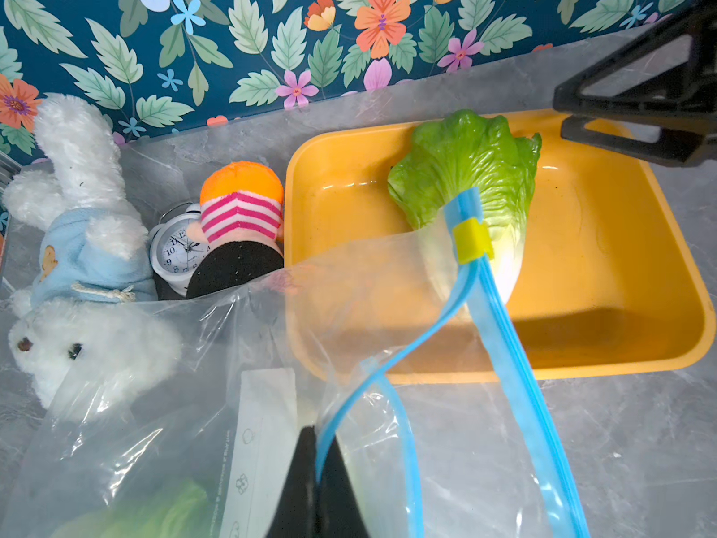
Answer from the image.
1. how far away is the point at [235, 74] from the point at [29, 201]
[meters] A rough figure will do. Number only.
0.29
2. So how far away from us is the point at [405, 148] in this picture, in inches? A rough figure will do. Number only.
14
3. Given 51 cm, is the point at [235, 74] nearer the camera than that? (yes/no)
yes
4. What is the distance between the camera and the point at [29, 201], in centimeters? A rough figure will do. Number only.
30
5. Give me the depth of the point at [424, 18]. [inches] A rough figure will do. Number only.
16
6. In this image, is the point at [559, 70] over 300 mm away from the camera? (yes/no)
yes
